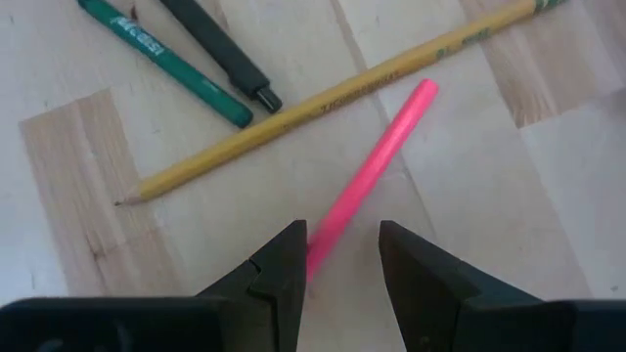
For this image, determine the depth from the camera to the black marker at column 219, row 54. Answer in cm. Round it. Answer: 12 centimetres
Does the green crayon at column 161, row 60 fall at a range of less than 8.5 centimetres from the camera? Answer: no
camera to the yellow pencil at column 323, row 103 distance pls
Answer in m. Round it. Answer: 0.12 metres
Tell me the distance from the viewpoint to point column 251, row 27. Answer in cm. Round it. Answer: 12 centimetres
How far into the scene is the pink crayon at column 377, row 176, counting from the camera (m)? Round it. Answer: 0.11 metres
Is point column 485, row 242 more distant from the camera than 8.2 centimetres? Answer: yes
